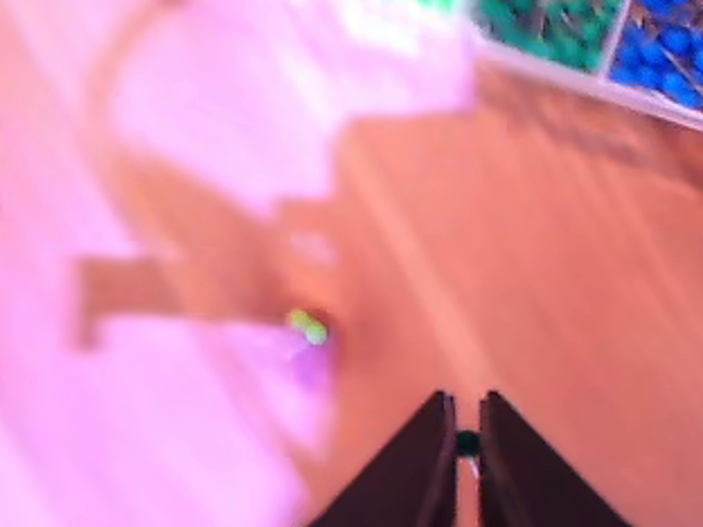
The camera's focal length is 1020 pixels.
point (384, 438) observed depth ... 7.5 in
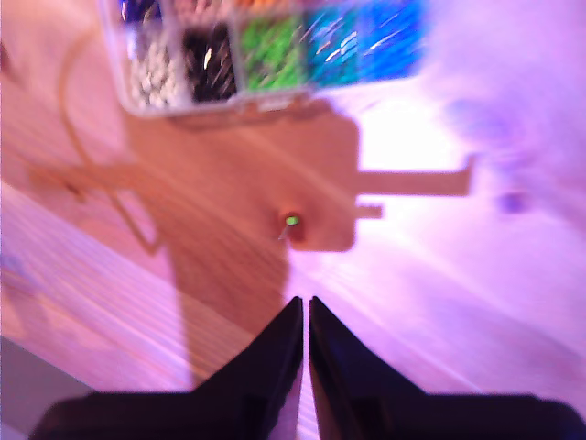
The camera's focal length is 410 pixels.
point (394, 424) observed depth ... 2.1 in
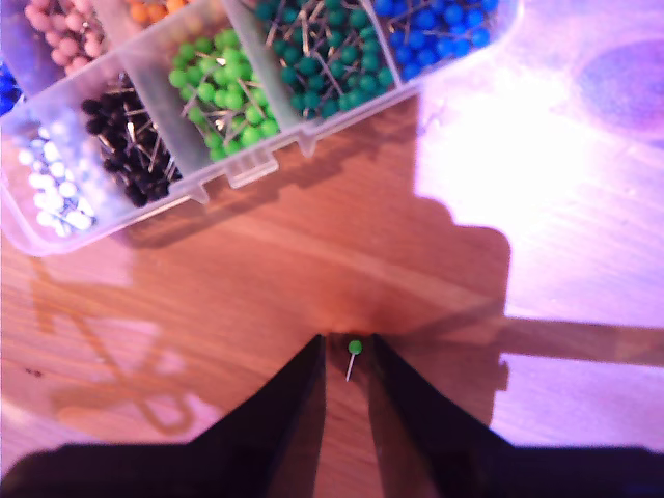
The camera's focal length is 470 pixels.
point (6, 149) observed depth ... 4.6 in
